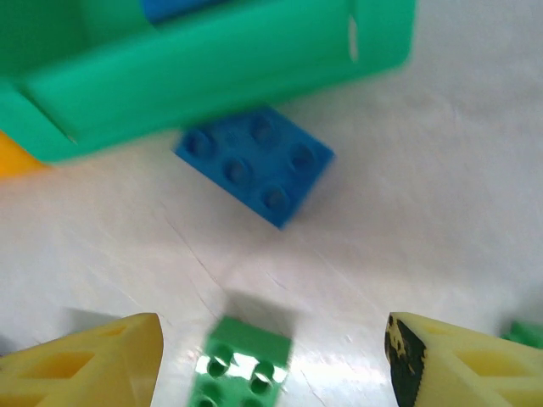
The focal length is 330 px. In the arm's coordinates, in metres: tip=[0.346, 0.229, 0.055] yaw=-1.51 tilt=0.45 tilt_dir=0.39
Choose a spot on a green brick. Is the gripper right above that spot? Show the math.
Green brick: at (242, 366)
Going straight down, the gripper lands at: (288, 287)
Gap right in the picture ≈ -0.014 m
Gap up in the picture ≈ -0.024 m
Picture right, in the arm's axes = (cos(yaw), sin(yaw)) = (cos(-1.51), sin(-1.51)) = (0.061, -0.998)
Picture up, in the arm's axes = (-sin(yaw), cos(yaw)) = (0.998, 0.061)
Move = gap right × picture right + gap up × picture up = -0.014 × (0.061, -0.998) + (-0.024) × (0.998, 0.061) = (-0.025, 0.013) m
Target = tip + move = (0.346, 0.229) + (-0.025, 0.013) = (0.321, 0.242) m
Distance to move = √((-0.025)² + 0.013²) = 0.028 m
Lined up (within 0.02 m)? 0.028 ≥ 0.02, so no
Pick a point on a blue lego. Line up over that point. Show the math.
Blue lego: at (255, 153)
Going straight down, the gripper lands at: (288, 287)
Gap right in the picture ≈ -0.008 m
Gap up in the picture ≈ 0.052 m
Picture right, in the arm's axes = (cos(yaw), sin(yaw)) = (cos(-1.51), sin(-1.51)) = (0.061, -0.998)
Picture up, in the arm's axes = (-sin(yaw), cos(yaw)) = (0.998, 0.061)
Move = gap right × picture right + gap up × picture up = -0.008 × (0.061, -0.998) + 0.052 × (0.998, 0.061) = (0.051, 0.011) m
Target = tip + move = (0.346, 0.229) + (0.051, 0.011) = (0.397, 0.240) m
Distance to move = √(0.051² + 0.011²) = 0.052 m
Lined up before the move (within 0.02 m)? 0.052 ≥ 0.02, so no
